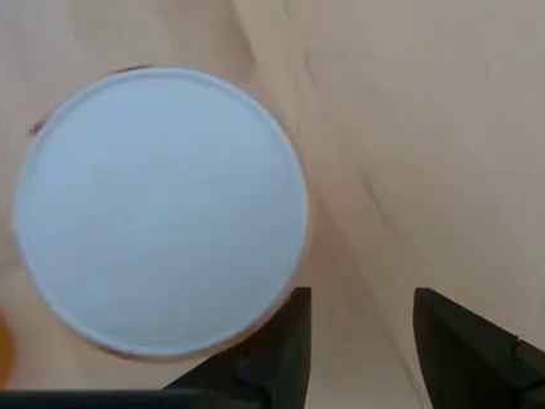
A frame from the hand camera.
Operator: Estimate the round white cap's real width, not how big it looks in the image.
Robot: Just about 4.6 cm.
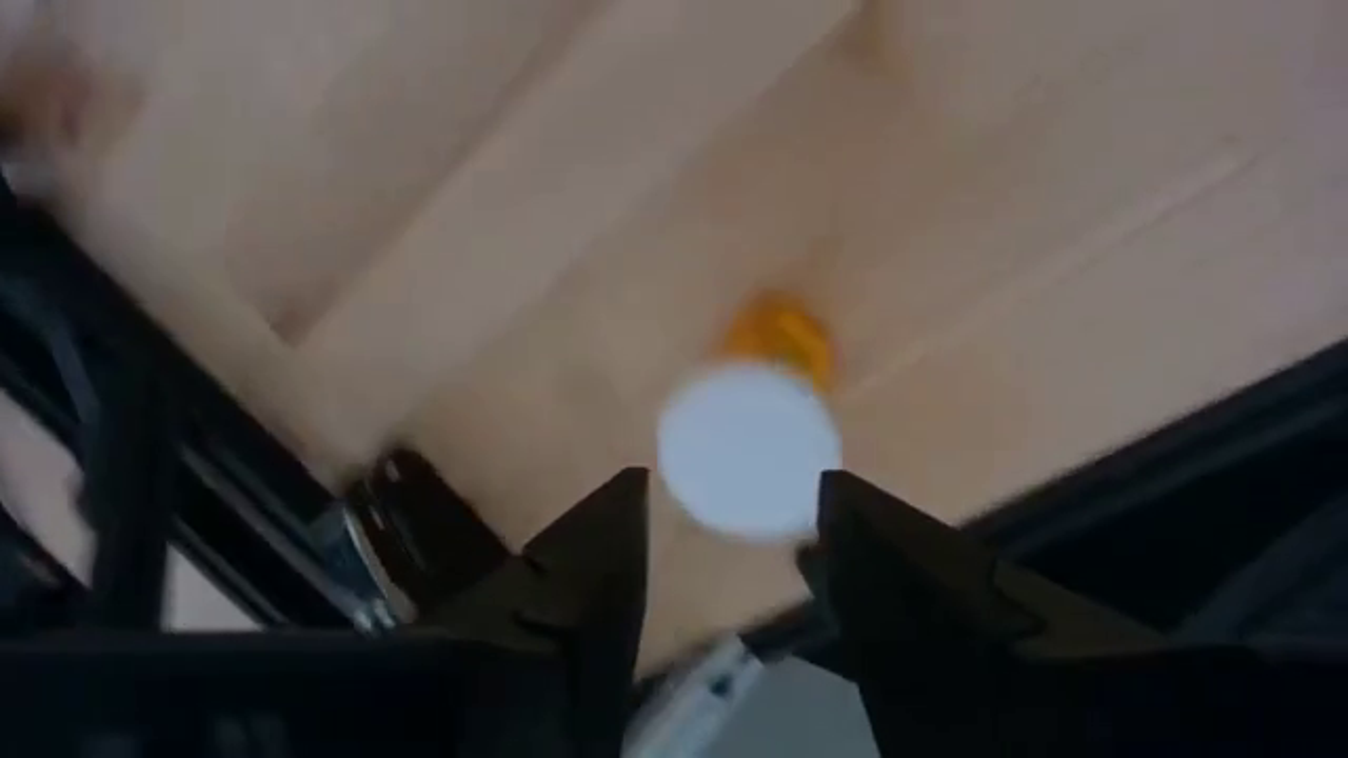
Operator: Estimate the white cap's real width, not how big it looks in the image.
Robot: Just about 4.7 cm.
